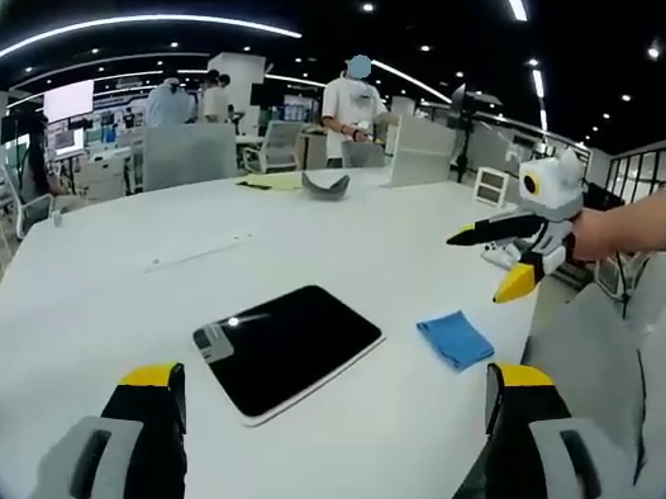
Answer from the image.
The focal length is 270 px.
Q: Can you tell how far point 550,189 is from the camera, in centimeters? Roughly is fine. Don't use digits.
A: Twenty-two centimetres
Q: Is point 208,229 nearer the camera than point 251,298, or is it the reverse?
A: Point 251,298
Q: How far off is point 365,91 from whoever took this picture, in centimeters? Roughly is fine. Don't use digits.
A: One hundred fifty-nine centimetres
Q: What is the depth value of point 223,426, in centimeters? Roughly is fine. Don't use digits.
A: Twenty-two centimetres
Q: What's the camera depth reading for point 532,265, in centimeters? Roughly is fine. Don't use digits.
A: Twenty-one centimetres
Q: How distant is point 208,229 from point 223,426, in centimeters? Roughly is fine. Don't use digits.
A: Fifty-one centimetres
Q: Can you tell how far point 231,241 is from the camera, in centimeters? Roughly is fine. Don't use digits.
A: Fifty-nine centimetres
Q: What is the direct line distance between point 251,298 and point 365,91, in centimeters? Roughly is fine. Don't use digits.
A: One hundred sixty-seven centimetres
